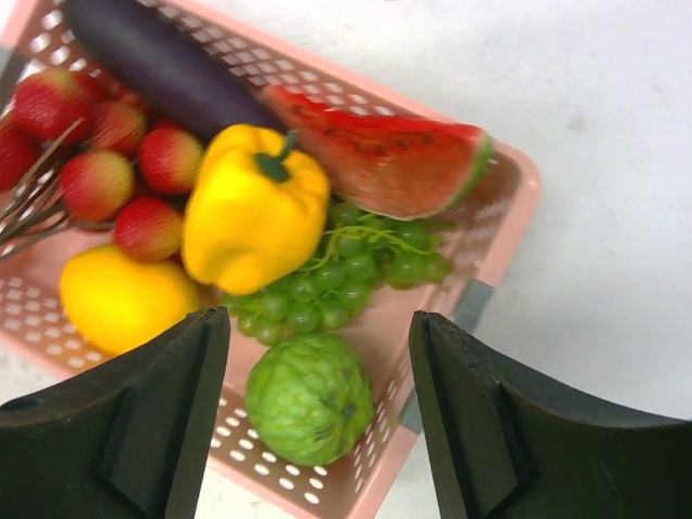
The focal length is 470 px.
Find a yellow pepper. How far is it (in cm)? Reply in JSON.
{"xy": [257, 205], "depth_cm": 22.1}
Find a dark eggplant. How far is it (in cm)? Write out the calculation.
Pixel: (140, 48)
Endpoints: (147, 102), (195, 40)
Apparent span = sqrt((195 - 147)^2 + (102 - 40)^2) = 78 px
Actual span: about 4.6 cm
Distance = focal length * actual span / apparent span = 470 * 4.6 / 78 = 27.7 cm
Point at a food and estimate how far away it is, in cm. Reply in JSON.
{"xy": [404, 162], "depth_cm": 23.7}
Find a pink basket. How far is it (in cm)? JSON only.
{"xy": [0, 294], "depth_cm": 29.2}
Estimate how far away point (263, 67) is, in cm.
27.3
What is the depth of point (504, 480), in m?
0.073
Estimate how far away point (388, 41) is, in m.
0.319
